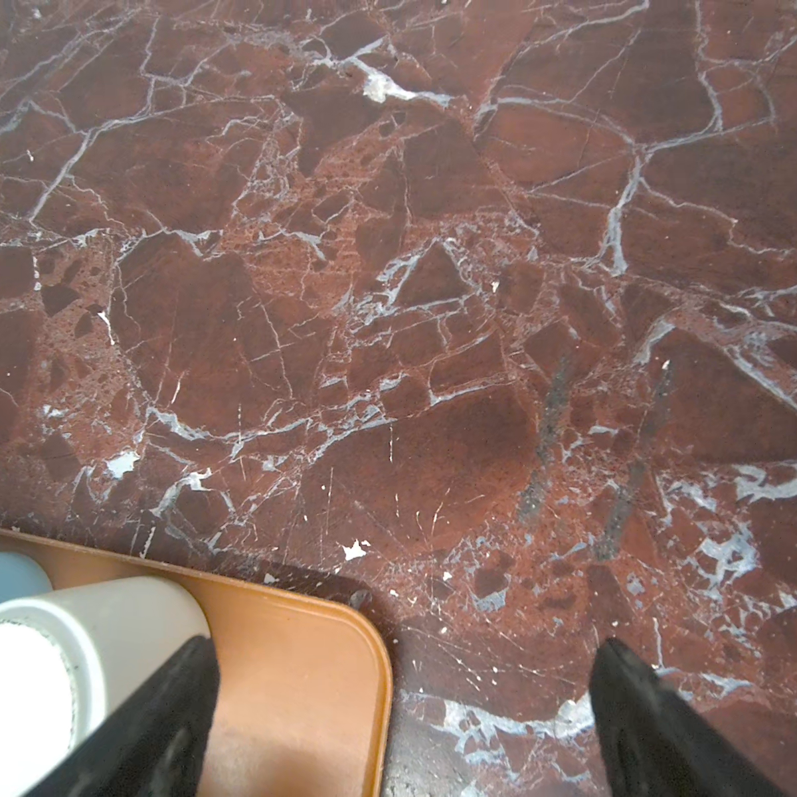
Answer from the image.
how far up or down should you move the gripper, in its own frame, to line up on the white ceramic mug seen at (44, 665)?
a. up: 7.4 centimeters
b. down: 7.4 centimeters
b. down: 7.4 centimeters

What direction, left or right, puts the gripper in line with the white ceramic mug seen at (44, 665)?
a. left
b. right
a. left

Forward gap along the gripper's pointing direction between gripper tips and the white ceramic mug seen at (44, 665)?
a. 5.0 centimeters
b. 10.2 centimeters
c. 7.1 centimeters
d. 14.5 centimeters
a. 5.0 centimeters

